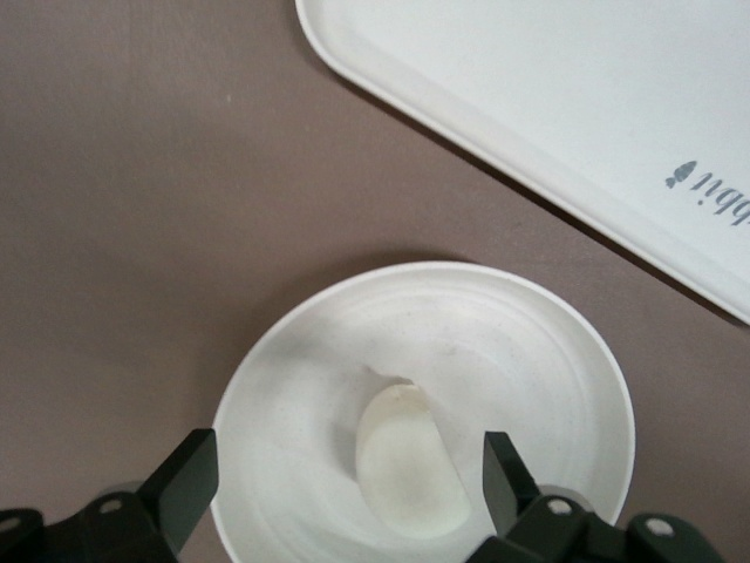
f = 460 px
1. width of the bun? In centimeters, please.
The bun has a width of 3.7 cm.
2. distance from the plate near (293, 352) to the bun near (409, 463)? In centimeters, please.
The plate and the bun are 6.7 cm apart.
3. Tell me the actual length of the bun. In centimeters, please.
Measured end to end, the bun is approximately 5.9 cm.
